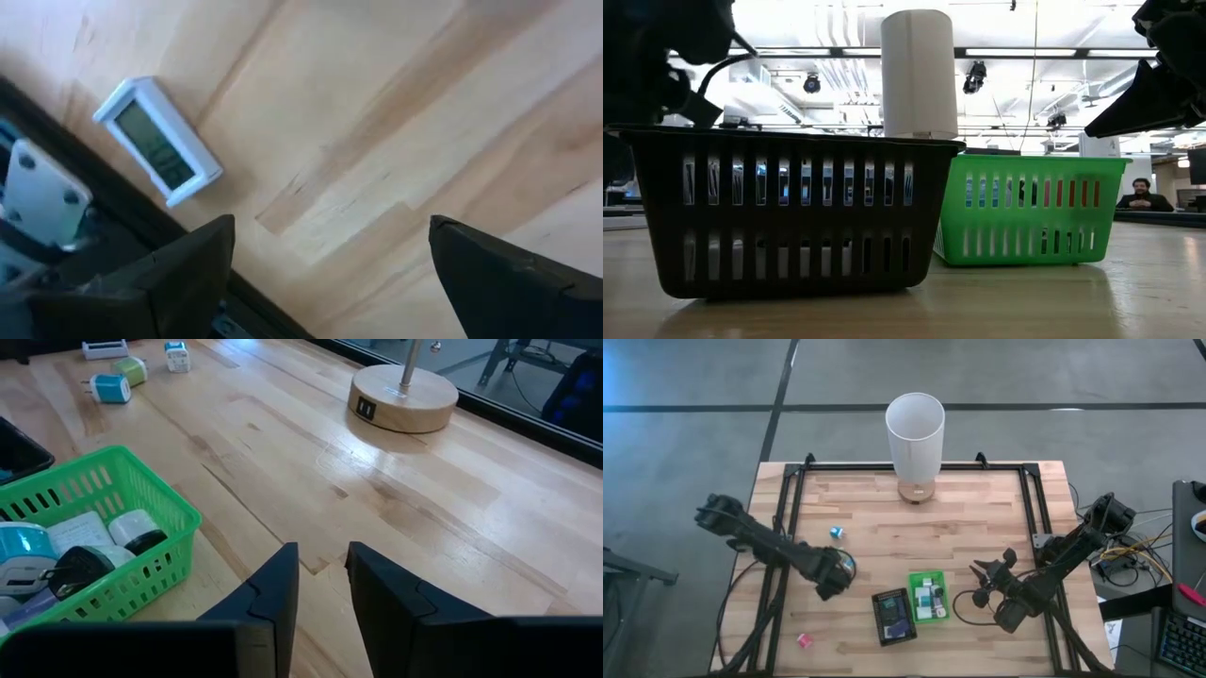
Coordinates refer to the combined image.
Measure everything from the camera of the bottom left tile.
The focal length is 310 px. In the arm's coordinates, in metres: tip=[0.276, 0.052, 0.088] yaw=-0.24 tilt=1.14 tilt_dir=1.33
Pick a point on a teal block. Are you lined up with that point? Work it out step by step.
Teal block: pixel (20, 543)
Where the gripper would land if lowered straight down: (316, 661)
Error right in the image ≈ -0.170 m
Error up in the image ≈ 0.042 m
Image right, in the arm's axes = (cos(yaw), sin(yaw)) = (cos(-0.24), sin(-0.24)) = (0.971, -0.238)
Image up, in the arm's axes = (-sin(yaw), cos(yaw)) = (0.238, 0.971)
Move = error right · image right + error up · image up = -0.170 · (0.971, -0.238) + 0.042 · (0.238, 0.971) = (-0.155, 0.081) m
Goal = tip + move = (0.276, 0.052) + (-0.155, 0.081) = (0.121, 0.133) m
Length of the move = √((-0.155)² + 0.081²) = 0.175 m
Lined up (within 0.02 m)? 0.175 ≥ 0.02, so no
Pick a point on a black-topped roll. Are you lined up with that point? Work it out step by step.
Black-topped roll: pixel (139, 535)
Where the gripper would land if lowered straight down: (316, 661)
Error right in the image ≈ -0.117 m
Error up in the image ≈ 0.065 m
Image right, in the arm's axes = (cos(yaw), sin(yaw)) = (cos(-0.24), sin(-0.24)) = (0.971, -0.238)
Image up, in the arm's axes = (-sin(yaw), cos(yaw)) = (0.238, 0.971)
Move = error right · image right + error up · image up = -0.117 · (0.971, -0.238) + 0.065 · (0.238, 0.971) = (-0.098, 0.091) m
Goal = tip + move = (0.276, 0.052) + (-0.098, 0.091) = (0.178, 0.143) m
Length of the move = √((-0.098)² + 0.091²) = 0.134 m
Lined up (within 0.02 m)? 0.134 ≥ 0.02, so no
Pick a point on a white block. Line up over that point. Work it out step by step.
White block: pixel (81, 531)
Where the gripper would land if lowered straight down: (316, 661)
Error right in the image ≈ -0.161 m
Error up in the image ≈ 0.070 m
Image right, in the arm's axes = (cos(yaw), sin(yaw)) = (cos(-0.24), sin(-0.24)) = (0.971, -0.238)
Image up, in the arm's axes = (-sin(yaw), cos(yaw)) = (0.238, 0.971)
Move = error right · image right + error up · image up = -0.161 · (0.971, -0.238) + 0.070 · (0.238, 0.971) = (-0.140, 0.106) m
Goal = tip + move = (0.276, 0.052) + (-0.140, 0.106) = (0.136, 0.158) m
Length of the move = √((-0.140)² + 0.106²) = 0.176 m
Lined up before moving (within 0.02 m)? 0.176 ≥ 0.02, so no
